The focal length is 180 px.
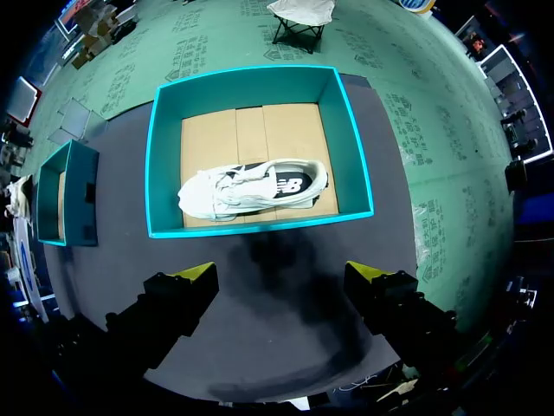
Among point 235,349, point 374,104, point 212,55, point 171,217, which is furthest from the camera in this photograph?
point 212,55

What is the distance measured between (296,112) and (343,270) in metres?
0.40

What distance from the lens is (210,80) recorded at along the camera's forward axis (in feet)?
0.94

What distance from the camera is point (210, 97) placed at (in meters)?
0.34

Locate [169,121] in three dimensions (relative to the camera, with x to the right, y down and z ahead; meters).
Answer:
(-0.242, -0.168, 0.318)

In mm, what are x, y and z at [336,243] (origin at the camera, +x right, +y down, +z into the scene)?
(127, 102, 400)

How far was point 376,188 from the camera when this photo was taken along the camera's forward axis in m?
0.42

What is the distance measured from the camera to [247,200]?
0.29 m

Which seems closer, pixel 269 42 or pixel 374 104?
pixel 374 104

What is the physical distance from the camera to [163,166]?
0.971 feet

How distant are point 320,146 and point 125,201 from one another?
1.757 feet

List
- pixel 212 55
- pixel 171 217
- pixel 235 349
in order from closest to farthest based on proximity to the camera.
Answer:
pixel 171 217 < pixel 235 349 < pixel 212 55

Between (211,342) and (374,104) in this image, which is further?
(374,104)

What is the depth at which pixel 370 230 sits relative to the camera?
1.347 feet

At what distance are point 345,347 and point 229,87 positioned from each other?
715 millimetres

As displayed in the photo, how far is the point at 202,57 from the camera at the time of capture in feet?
4.22

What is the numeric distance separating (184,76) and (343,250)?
1.83 meters

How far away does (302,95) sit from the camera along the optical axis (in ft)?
1.28

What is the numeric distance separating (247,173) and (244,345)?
0.42 metres

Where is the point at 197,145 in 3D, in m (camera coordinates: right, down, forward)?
(-0.197, -0.128, 0.389)

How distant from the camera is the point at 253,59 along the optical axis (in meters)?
1.31

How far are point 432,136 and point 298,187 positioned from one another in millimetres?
2037

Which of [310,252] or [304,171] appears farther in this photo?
[310,252]
